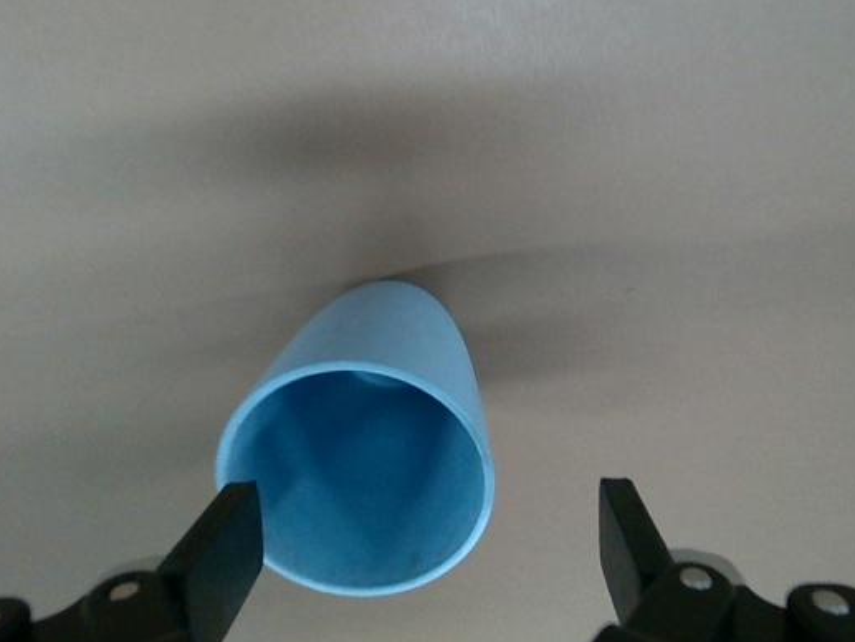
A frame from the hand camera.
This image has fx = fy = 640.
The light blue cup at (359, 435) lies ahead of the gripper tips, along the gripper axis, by 9.0 centimetres.
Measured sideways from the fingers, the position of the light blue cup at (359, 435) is 3.3 centimetres left.
